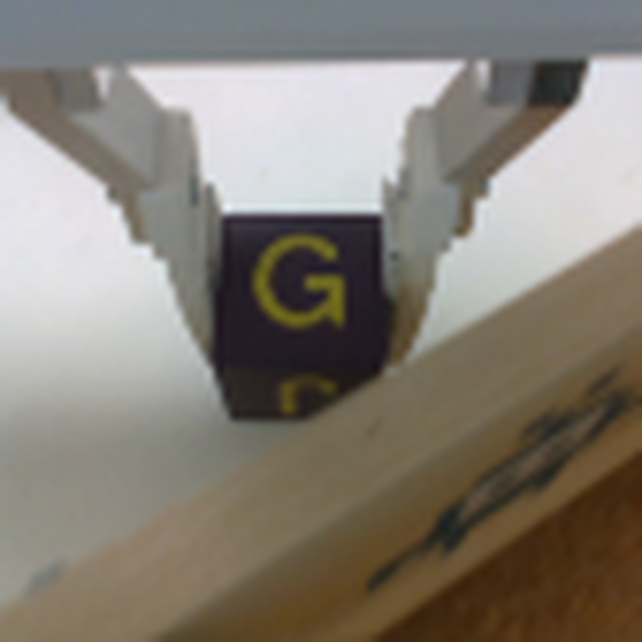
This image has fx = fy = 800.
Seen from the camera, the purple block @ (301, 324) lies at a depth of 17.6 cm.
The distance from the camera to the drawer @ (424, 477) is 13.1 cm.
The front-to-back separation from the spot at pixel (317, 470) back to the spot at pixel (256, 385) is 6.6 cm.
The spot at pixel (225, 523) sits 11.9 cm from the camera.
Between the spot at pixel (72, 187) and the spot at pixel (577, 615), the nearer to the camera turns out to be the spot at pixel (577, 615).
Looking through the camera, the spot at pixel (248, 584) is about 11.9 cm away.
The distance between the camera and the spot at pixel (554, 439) comes out to 16.8 cm.
